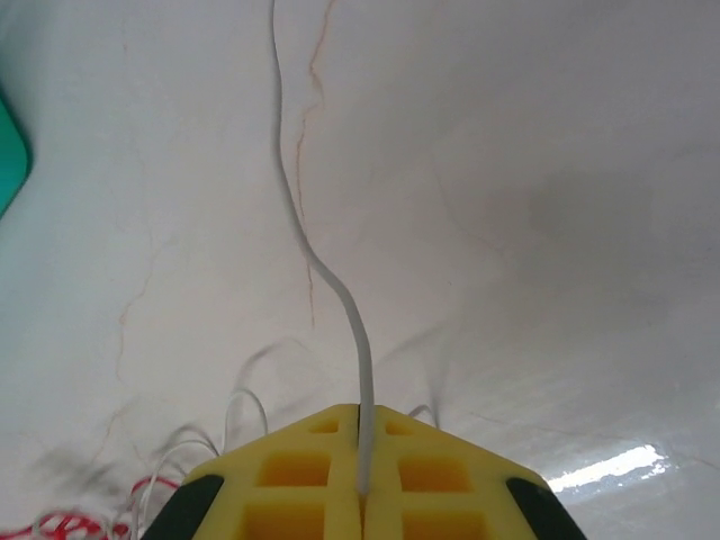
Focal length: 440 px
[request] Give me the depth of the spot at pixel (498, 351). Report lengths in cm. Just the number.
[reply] 13.0
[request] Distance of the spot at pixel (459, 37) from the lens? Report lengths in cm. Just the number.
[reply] 12.5
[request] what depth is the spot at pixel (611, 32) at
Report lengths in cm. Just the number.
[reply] 10.9
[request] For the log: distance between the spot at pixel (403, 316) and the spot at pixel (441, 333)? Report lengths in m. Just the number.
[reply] 0.013
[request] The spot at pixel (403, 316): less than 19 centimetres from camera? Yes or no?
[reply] Yes.
